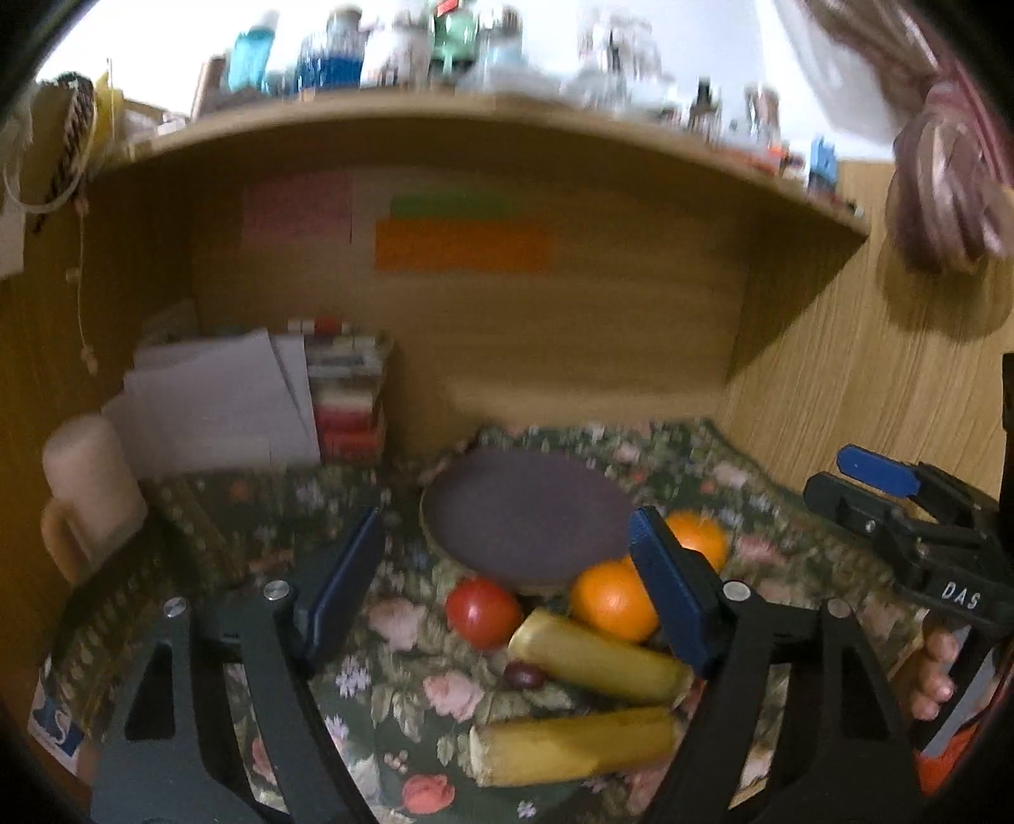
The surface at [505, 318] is 14.4cm above the table.
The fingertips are 14.5cm off the table.
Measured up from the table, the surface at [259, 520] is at 0.0cm.
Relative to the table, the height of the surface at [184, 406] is 9.7cm.
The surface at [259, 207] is 28.5cm above the table.
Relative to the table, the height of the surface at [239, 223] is 26.8cm.
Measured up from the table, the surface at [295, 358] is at 12.7cm.
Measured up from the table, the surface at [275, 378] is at 11.1cm.
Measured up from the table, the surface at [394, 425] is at 0.0cm.
